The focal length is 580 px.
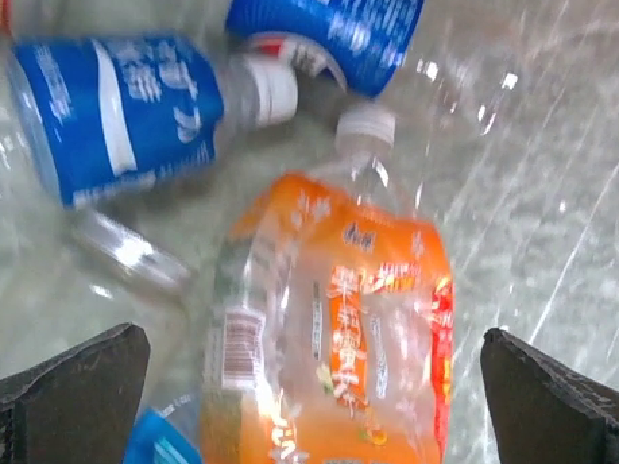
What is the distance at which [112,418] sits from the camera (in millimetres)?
127

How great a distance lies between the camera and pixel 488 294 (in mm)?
373

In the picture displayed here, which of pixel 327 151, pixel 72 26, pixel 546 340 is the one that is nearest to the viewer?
pixel 72 26

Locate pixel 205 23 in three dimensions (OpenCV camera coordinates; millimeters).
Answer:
(-49, -99, 286)

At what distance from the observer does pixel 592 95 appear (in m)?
0.396

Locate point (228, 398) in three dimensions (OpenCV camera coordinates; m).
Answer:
(-0.032, 0.067, 0.230)

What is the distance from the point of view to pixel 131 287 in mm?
233

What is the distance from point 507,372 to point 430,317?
0.560ft

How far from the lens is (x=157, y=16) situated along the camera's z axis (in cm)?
28.5

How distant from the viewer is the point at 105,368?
0.406 ft

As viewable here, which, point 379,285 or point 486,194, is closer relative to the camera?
point 379,285

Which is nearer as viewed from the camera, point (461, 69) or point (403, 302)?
point (403, 302)

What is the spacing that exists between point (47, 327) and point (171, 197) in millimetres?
84

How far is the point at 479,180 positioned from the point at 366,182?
10.8 cm

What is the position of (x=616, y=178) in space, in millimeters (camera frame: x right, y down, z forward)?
(222, -38, 411)

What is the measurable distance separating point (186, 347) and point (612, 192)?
0.315 meters

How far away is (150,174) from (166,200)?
50 mm

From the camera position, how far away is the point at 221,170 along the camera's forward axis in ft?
0.989

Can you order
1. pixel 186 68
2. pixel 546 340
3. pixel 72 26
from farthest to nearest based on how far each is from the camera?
pixel 546 340 → pixel 72 26 → pixel 186 68

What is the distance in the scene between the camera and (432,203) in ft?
1.154

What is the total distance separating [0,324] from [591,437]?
0.851ft

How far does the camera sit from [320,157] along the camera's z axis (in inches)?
12.66
